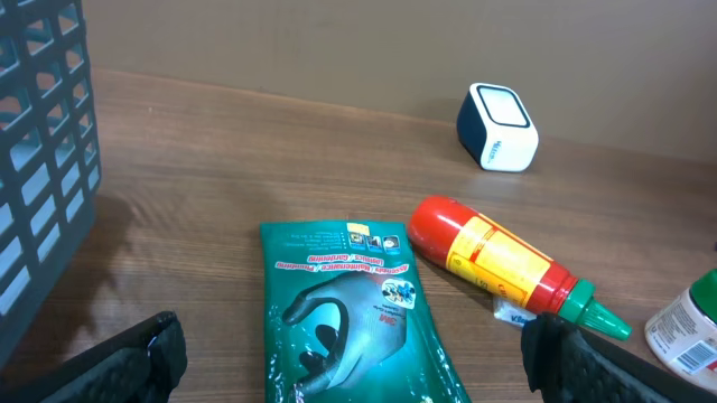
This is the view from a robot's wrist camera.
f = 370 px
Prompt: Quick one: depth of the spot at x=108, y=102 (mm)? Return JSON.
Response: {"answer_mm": 468}

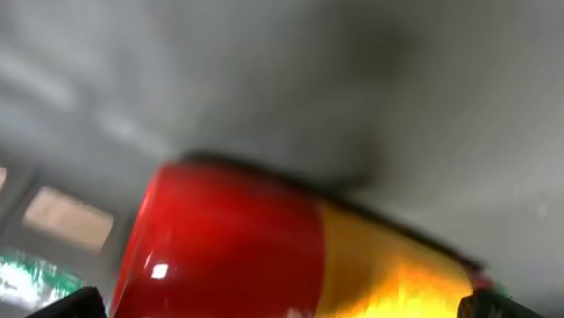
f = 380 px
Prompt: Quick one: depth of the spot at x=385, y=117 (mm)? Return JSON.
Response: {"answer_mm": 115}

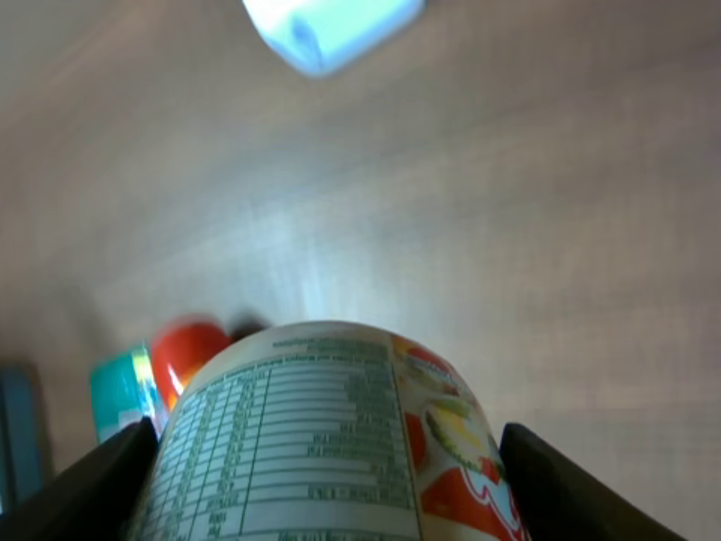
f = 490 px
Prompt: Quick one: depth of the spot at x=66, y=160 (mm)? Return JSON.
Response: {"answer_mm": 454}

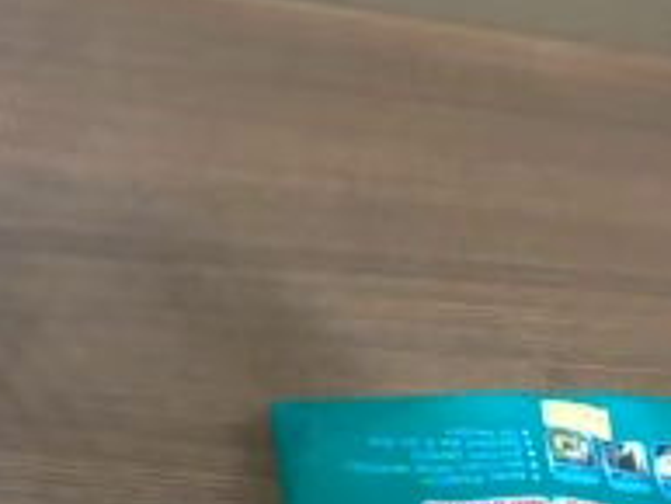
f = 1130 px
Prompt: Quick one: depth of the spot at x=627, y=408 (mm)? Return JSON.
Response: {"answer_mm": 341}

